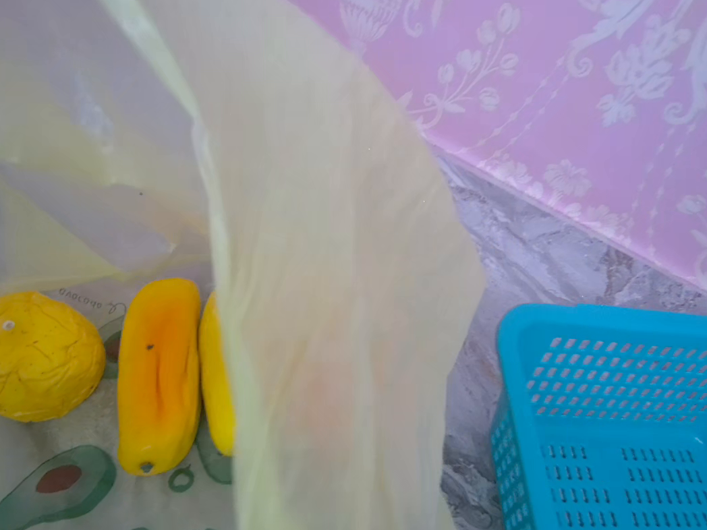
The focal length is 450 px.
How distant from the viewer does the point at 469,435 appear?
33.4 cm

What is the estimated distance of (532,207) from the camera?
0.509 metres

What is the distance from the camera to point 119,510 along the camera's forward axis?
265 mm

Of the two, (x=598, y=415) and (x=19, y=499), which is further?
(x=598, y=415)

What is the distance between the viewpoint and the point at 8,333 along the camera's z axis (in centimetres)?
26.2

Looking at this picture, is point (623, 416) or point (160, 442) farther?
point (623, 416)

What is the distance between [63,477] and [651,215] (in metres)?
0.568

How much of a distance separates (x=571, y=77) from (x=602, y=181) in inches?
4.44

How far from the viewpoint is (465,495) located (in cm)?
30.6

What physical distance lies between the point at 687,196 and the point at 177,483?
52.2 centimetres

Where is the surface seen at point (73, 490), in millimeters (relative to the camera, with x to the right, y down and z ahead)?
(-165, 126, 268)

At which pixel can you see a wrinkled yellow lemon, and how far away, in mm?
(34, 358), 261 mm

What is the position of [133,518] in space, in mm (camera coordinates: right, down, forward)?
(-128, 140, 263)

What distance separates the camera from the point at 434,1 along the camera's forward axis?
47.9cm

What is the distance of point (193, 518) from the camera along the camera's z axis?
264 mm

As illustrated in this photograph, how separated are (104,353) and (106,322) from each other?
0.042 metres

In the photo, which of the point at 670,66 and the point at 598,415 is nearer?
the point at 598,415

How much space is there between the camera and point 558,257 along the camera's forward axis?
0.469 metres
